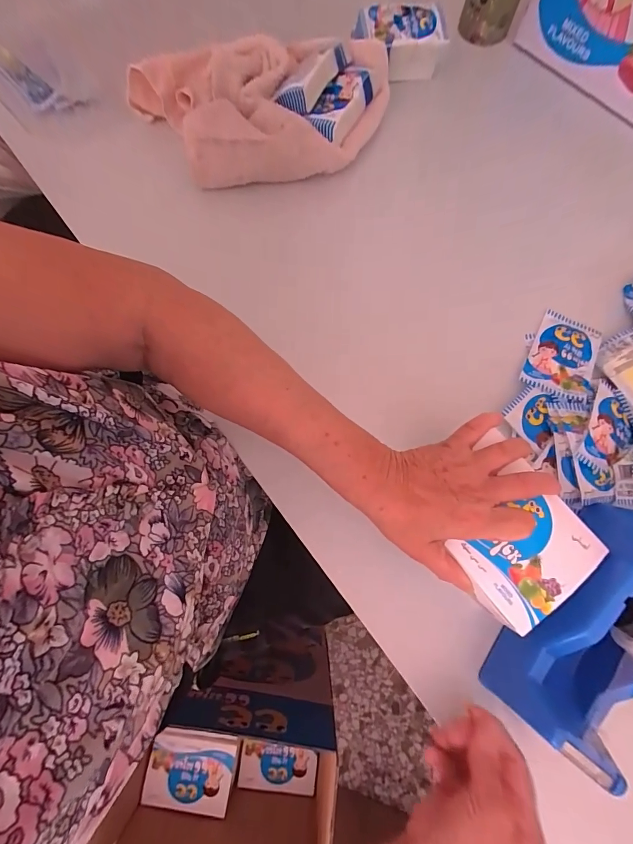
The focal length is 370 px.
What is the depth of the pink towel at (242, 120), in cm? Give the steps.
Opposite edges: (129, 105), (388, 80)
True size ≈ 30.4 cm
Apparent size = √((388 - 129)² + (105 - 80)²) = 260 px
Depth = focal length × true size / apparent size = 370 × 30.4 / 260 = 43.3 cm
